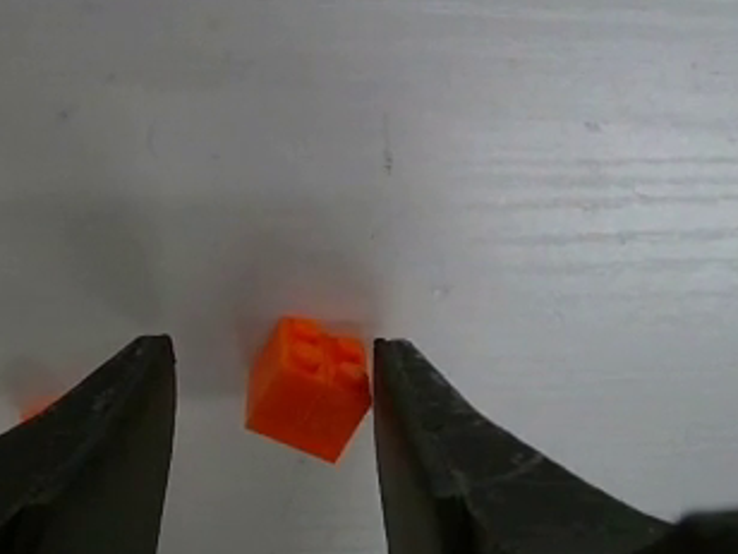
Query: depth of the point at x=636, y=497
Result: 17.5 cm.
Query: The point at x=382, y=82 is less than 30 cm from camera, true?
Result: Yep.
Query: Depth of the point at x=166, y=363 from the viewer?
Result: 13.8 cm.
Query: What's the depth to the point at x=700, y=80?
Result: 14.0 cm.
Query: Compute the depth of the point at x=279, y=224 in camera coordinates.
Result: 14.6 cm.
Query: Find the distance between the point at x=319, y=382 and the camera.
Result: 14.4 cm.
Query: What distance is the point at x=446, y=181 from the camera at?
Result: 14.5 cm.
